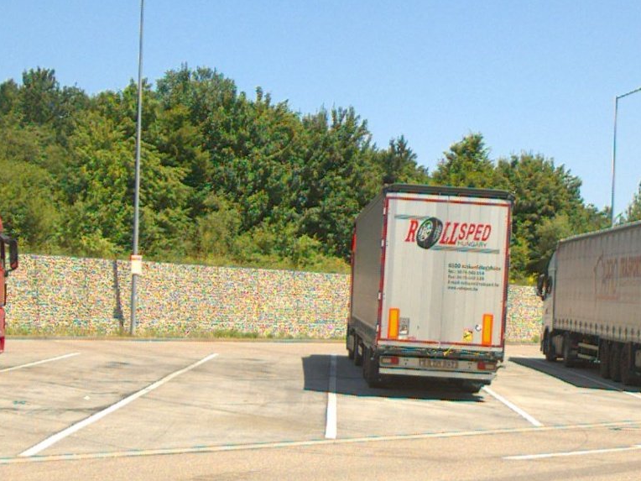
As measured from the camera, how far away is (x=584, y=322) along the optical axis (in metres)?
39.7

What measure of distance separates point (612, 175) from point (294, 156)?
18.6 metres

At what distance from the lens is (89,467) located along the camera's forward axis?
14288 mm

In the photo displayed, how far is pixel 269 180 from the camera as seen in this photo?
2275 inches

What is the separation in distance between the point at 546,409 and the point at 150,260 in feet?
91.5

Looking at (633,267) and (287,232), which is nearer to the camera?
(633,267)

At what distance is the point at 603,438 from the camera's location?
1924cm

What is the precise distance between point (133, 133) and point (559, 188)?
1014 inches

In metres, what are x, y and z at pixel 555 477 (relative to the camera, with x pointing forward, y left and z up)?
(13.80, -2.43, -2.32)

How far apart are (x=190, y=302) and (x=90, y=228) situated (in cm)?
466

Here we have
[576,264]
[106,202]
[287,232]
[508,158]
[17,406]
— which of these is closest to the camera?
[17,406]

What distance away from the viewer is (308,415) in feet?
71.8

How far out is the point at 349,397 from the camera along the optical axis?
26.3m

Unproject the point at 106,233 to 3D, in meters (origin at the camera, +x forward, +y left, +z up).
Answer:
(52.09, 8.18, 0.22)

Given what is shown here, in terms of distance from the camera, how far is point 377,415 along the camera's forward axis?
2237cm

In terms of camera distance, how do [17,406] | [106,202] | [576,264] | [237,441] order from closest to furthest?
[237,441], [17,406], [576,264], [106,202]

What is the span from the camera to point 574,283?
42120 mm

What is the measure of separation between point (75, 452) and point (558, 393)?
16.2 m

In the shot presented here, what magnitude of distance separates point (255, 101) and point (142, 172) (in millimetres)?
10736

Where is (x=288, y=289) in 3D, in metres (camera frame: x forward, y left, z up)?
(54.40, 1.30, -1.86)

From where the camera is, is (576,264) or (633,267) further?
(576,264)

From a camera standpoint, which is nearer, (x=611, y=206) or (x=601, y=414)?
(x=601, y=414)

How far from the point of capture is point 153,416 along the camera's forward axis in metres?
20.7
